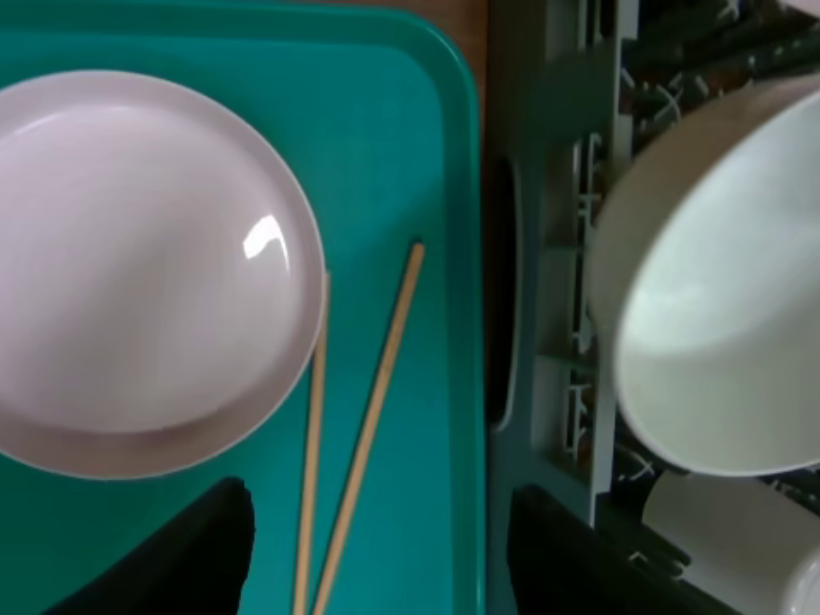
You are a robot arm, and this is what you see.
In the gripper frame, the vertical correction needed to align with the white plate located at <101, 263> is 25 millimetres down.
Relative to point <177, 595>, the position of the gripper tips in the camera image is higher.
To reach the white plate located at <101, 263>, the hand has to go left.
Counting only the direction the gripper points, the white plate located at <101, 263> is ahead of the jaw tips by 174 millimetres.
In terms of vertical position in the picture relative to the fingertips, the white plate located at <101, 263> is further up.
